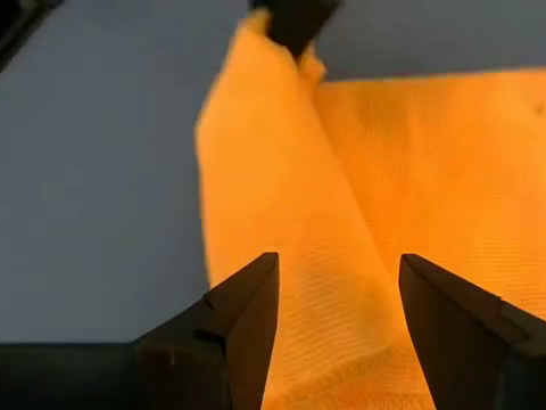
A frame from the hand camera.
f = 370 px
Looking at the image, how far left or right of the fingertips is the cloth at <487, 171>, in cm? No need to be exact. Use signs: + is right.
7

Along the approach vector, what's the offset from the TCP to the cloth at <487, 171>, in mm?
71

